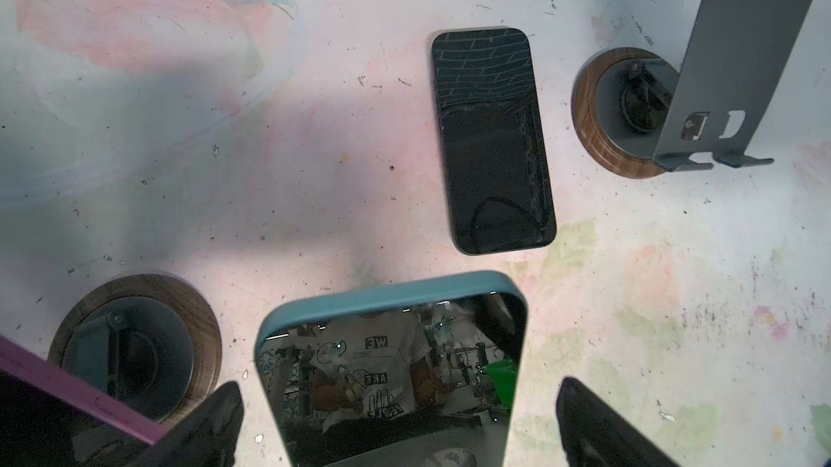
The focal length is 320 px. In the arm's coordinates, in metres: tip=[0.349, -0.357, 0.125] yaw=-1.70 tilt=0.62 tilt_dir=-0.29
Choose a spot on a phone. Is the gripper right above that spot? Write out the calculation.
Phone: at (493, 148)
Spot straight below the gripper: (394, 394)
Gap right in the picture ≈ 0.081 m
Gap up in the picture ≈ 0.107 m
Picture right, in the arm's axes = (cos(yaw), sin(yaw)) = (cos(-1.70), sin(-1.70)) = (-0.129, -0.992)
Picture up, in the arm's axes = (-sin(yaw), cos(yaw)) = (0.992, -0.129)
Move = gap right × picture right + gap up × picture up = 0.081 × (-0.129, -0.992) + 0.107 × (0.992, -0.129) = (0.096, -0.094) m
New position = tip + move = (0.349, -0.357) + (0.096, -0.094) = (0.445, -0.451) m
Length of the move = √(0.096² + (-0.094)²) = 0.134 m
Lined up (within 0.02 m)? 0.134 ≥ 0.02, so no
